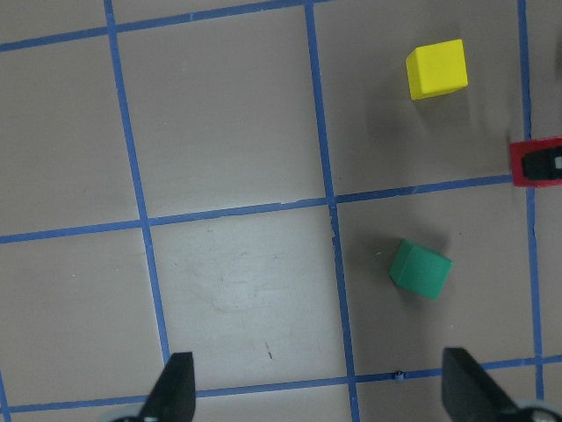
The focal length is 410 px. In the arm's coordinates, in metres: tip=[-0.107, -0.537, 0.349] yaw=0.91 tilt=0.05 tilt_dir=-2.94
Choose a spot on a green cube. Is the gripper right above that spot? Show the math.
Green cube: at (420, 270)
Going straight down, the gripper lands at: (307, 235)
Gap right in the picture ~ 0.127 m
Gap up in the picture ~ -0.035 m
Picture right, in the arm's axes = (cos(yaw), sin(yaw)) = (cos(0.91), sin(0.91)) = (0.614, 0.790)
Picture up, in the arm's axes = (-sin(yaw), cos(yaw)) = (-0.790, 0.614)
Move = gap right * picture right + gap up * picture up = 0.127 * (0.614, 0.790) + (-0.035) * (-0.790, 0.614) = (0.106, 0.079) m
Target = tip + move = (-0.107, -0.537) + (0.106, 0.079) = (-0.001, -0.458) m
Length of the move = sqrt(0.106**2 + 0.079**2) = 0.132 m
Lined up (within 0.02 m)? 0.132 >= 0.02, so no
